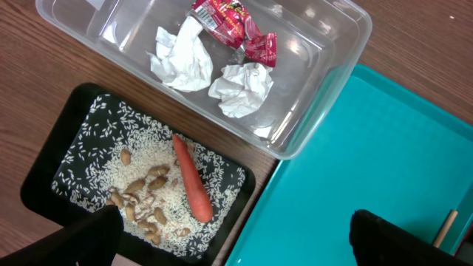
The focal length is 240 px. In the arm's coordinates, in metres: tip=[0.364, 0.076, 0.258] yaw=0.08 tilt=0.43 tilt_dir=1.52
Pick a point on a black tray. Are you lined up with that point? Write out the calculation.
Black tray: pixel (43, 202)
Spot straight below the gripper: (226, 151)
Offset right in the picture ≈ -0.265 m
Offset up in the picture ≈ -0.074 m
Picture right, in the arm's axes = (cos(yaw), sin(yaw)) = (cos(0.08), sin(0.08)) = (0.997, 0.080)
Picture up, in the arm's axes = (-sin(yaw), cos(yaw)) = (-0.080, 0.997)
Move = offset right × picture right + offset up × picture up = -0.265 × (0.997, 0.080) + (-0.074) × (-0.080, 0.997) = (-0.258, -0.095) m
Target = tip + move = (0.364, 0.076) + (-0.258, -0.095) = (0.106, -0.019) m
Length of the move = √((-0.258)² + (-0.095)²) = 0.275 m
Lined up (within 0.02 m)? 0.275 ≥ 0.02, so no
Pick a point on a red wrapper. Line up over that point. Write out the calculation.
Red wrapper: pixel (222, 15)
Spot straight below the gripper: (226, 151)
Offset right in the picture ≈ -0.007 m
Offset up in the picture ≈ 0.184 m
Picture right, in the arm's axes = (cos(yaw), sin(yaw)) = (cos(0.08), sin(0.08)) = (0.997, 0.080)
Picture up, in the arm's axes = (-sin(yaw), cos(yaw)) = (-0.080, 0.997)
Move = offset right × picture right + offset up × picture up = -0.007 × (0.997, 0.080) + 0.184 × (-0.080, 0.997) = (-0.022, 0.183) m
Target = tip + move = (0.364, 0.076) + (-0.022, 0.183) = (0.342, 0.259) m
Length of the move = √((-0.022)² + 0.183²) = 0.184 m
Lined up already (within 0.02 m)? 0.184 ≥ 0.02, so no
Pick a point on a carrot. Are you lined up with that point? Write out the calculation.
Carrot: pixel (199, 200)
Spot straight below the gripper: (226, 151)
Offset right in the picture ≈ -0.036 m
Offset up in the picture ≈ -0.064 m
Picture right, in the arm's axes = (cos(yaw), sin(yaw)) = (cos(0.08), sin(0.08)) = (0.997, 0.080)
Picture up, in the arm's axes = (-sin(yaw), cos(yaw)) = (-0.080, 0.997)
Move = offset right × picture right + offset up × picture up = -0.036 × (0.997, 0.080) + (-0.064) × (-0.080, 0.997) = (-0.031, -0.067) m
Target = tip + move = (0.364, 0.076) + (-0.031, -0.067) = (0.333, 0.009) m
Length of the move = √((-0.031)² + (-0.067)²) = 0.074 m
Lined up (within 0.02 m)? 0.074 ≥ 0.02, so no
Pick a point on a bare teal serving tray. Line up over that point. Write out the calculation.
Bare teal serving tray: pixel (383, 162)
Spot straight below the gripper: (226, 151)
Offset right in the picture ≈ 0.241 m
Offset up in the picture ≈ -0.017 m
Picture right, in the arm's axes = (cos(yaw), sin(yaw)) = (cos(0.08), sin(0.08)) = (0.997, 0.080)
Picture up, in the arm's axes = (-sin(yaw), cos(yaw)) = (-0.080, 0.997)
Move = offset right × picture right + offset up × picture up = 0.241 × (0.997, 0.080) + (-0.017) × (-0.080, 0.997) = (0.242, 0.002) m
Target = tip + move = (0.364, 0.076) + (0.242, 0.002) = (0.606, 0.078) m
Length of the move = √(0.242² + 0.002²) = 0.242 m
Lined up already (within 0.02 m)? 0.242 ≥ 0.02, so no
